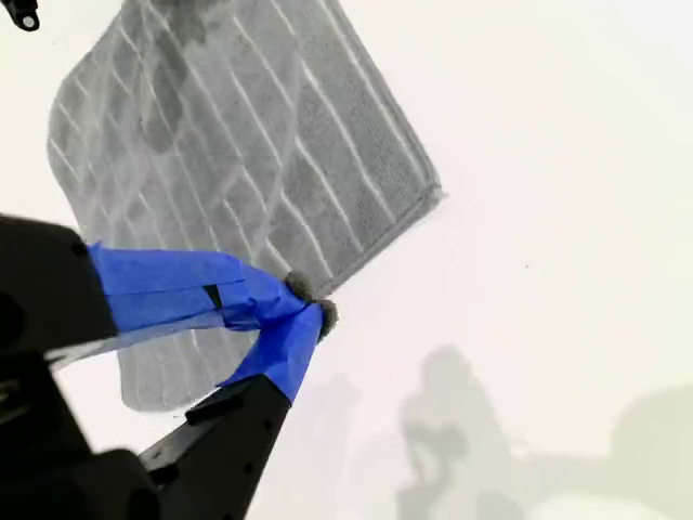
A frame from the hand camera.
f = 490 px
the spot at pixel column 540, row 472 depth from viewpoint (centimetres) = 20.0
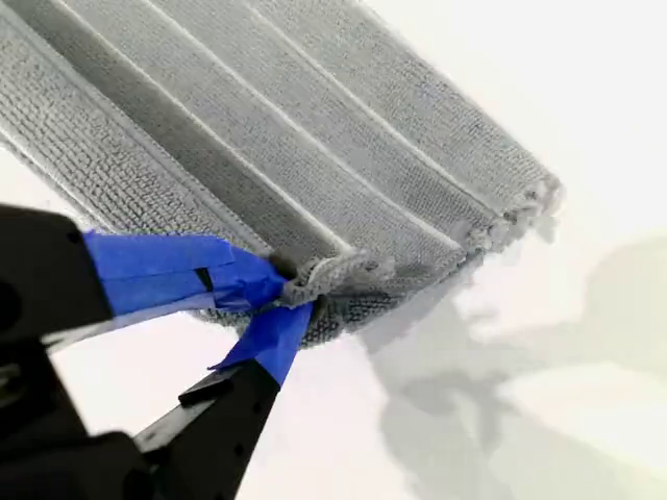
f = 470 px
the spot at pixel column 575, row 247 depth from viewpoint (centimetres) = 16.3
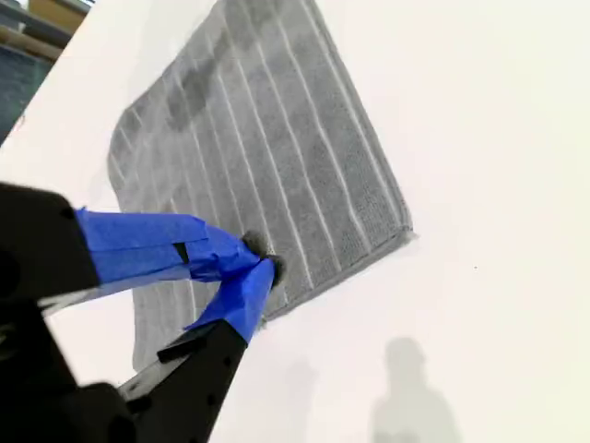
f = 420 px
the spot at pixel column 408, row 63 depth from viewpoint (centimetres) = 25.3
